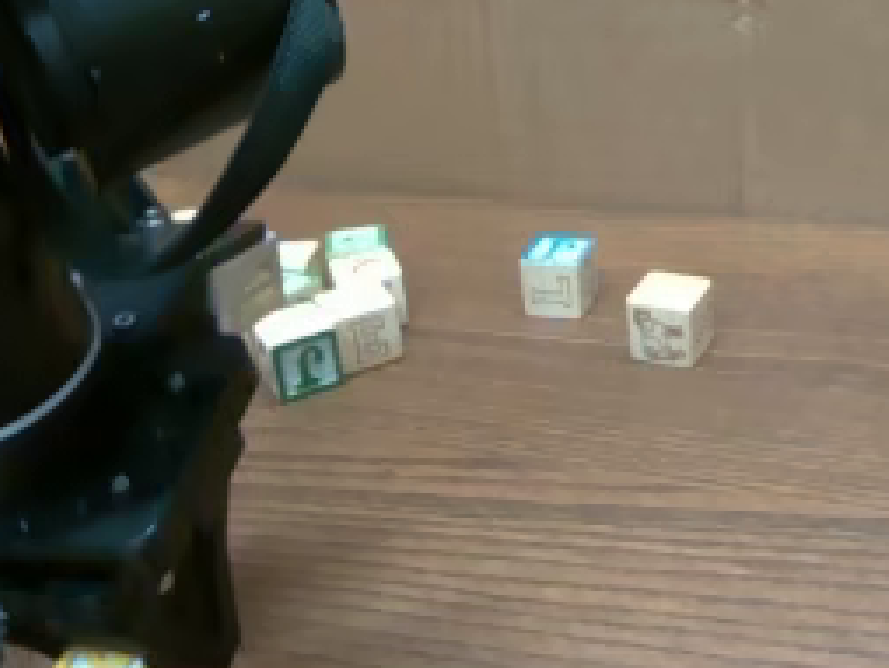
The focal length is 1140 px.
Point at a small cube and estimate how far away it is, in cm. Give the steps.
Pixel: (670, 302)
Opposite edges: (670, 274), (670, 365)
Size in pixels = 365 − 274 = 91 px
Physical size ≈ 4.0 cm
Depth = focal length × physical size / size in pixels = 1140 × 4.0 / 91 = 50.1 cm
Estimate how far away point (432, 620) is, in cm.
37.0
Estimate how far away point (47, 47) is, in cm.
20.8
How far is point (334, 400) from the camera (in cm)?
49.8
